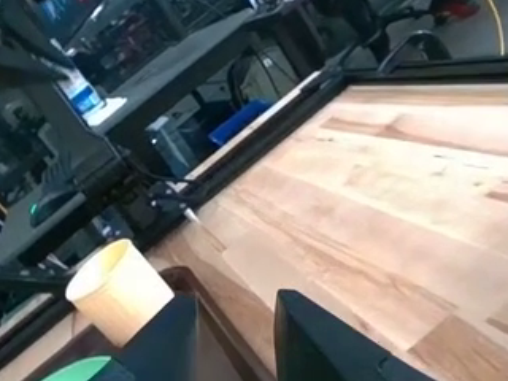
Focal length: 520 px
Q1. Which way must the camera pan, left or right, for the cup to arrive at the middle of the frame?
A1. left

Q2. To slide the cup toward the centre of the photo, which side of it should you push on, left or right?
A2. left

